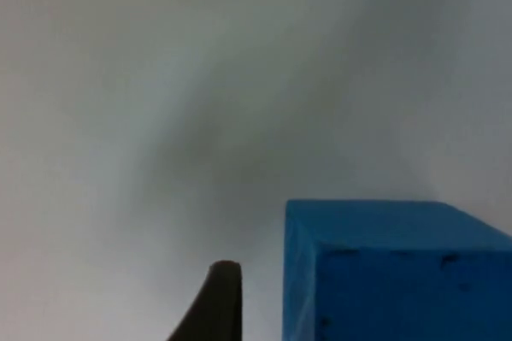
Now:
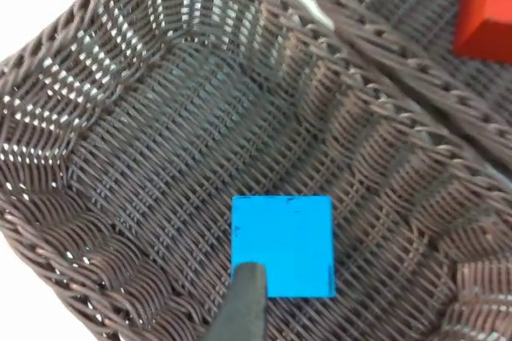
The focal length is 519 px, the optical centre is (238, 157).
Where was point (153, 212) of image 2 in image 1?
out of view
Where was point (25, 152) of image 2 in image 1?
out of view
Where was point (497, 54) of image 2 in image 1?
out of view
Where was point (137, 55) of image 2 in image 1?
out of view
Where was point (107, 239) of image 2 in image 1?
out of view
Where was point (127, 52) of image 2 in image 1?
out of view
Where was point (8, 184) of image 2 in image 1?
out of view
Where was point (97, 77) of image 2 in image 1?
out of view
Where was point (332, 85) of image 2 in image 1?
out of view
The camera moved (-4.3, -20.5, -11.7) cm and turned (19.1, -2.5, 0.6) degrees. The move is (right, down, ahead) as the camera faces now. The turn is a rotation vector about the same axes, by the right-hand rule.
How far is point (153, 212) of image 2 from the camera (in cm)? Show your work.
In image 1: out of view, so can't triangulate
Estimated depth ~ 30.9 cm
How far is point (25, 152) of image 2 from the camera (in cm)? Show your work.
In image 1: out of view, so can't triangulate
Estimated depth ~ 29.0 cm
